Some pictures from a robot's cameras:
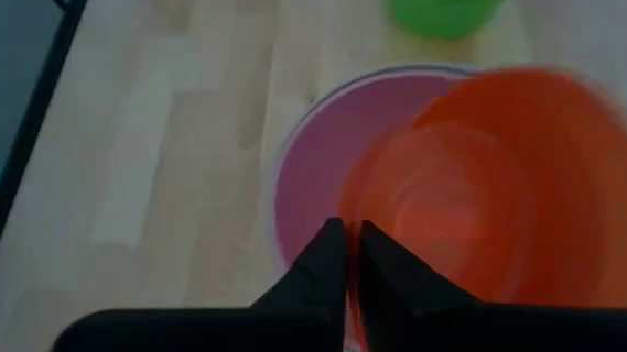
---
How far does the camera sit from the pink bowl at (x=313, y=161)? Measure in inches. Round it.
8 inches.

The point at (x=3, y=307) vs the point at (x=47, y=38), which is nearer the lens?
The point at (x=3, y=307).

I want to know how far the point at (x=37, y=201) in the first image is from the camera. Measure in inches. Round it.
11 inches.

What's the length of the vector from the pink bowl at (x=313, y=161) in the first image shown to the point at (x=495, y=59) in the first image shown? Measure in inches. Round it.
8 inches.

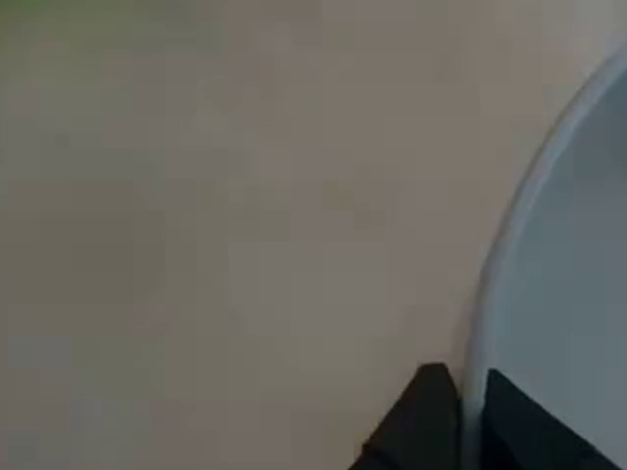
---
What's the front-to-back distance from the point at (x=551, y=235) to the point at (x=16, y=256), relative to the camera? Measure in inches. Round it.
5 inches.

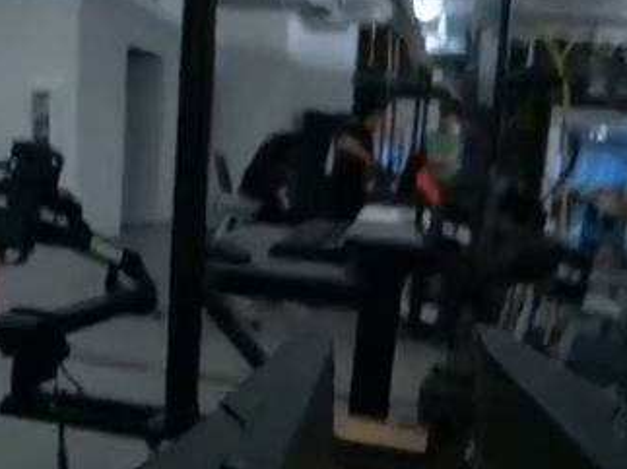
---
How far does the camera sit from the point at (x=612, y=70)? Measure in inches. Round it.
193 inches.

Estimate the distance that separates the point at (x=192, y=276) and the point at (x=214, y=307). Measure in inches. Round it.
2 inches.

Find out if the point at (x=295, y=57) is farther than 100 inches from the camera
Yes.

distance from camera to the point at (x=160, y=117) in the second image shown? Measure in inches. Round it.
11 inches.

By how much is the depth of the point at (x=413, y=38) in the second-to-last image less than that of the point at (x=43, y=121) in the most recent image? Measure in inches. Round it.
197 inches.

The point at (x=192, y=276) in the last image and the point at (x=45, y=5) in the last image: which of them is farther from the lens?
The point at (x=45, y=5) in the last image.

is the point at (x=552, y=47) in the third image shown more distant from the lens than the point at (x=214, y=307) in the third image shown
Yes.

